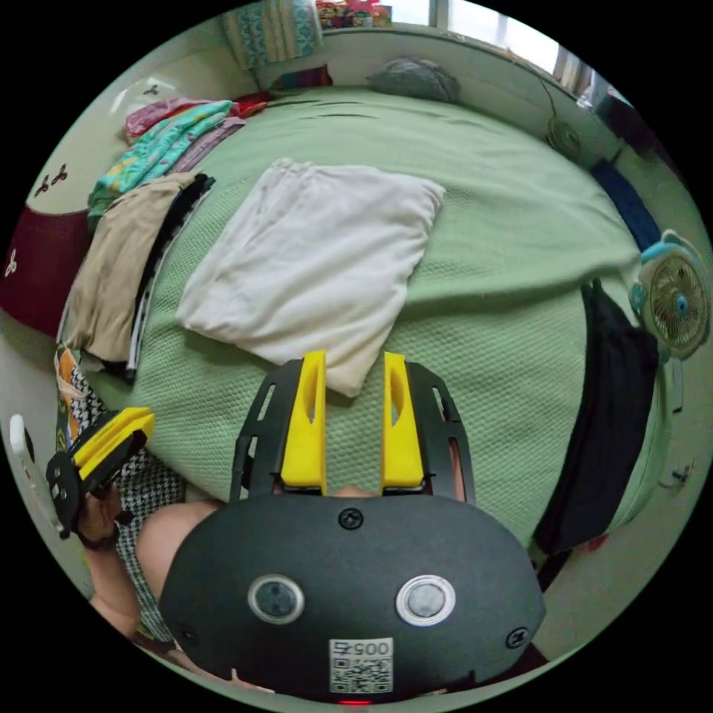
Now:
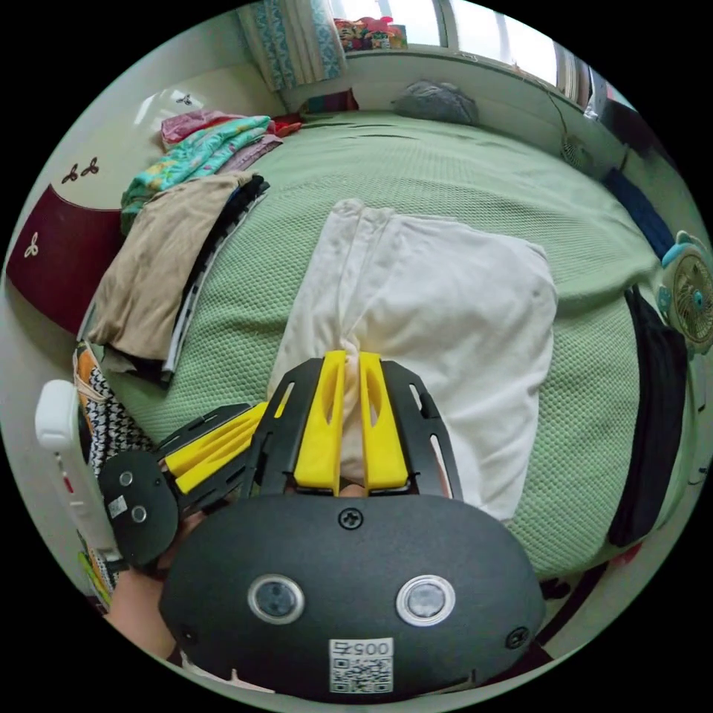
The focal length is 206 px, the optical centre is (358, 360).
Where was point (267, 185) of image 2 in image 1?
[213, 180]
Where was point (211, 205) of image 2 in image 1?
[155, 215]
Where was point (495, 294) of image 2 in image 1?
[399, 292]
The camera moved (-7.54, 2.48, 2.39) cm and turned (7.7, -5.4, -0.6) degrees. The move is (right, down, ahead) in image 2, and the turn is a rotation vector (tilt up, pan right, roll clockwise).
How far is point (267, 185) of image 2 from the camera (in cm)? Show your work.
In image 1: (213, 180)
Lens distortion: too large to triangulate
Depth ≈ 30.1 cm
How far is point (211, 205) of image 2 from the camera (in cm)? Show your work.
In image 1: (155, 215)
Lens distortion: too large to triangulate
Depth ≈ 19.8 cm
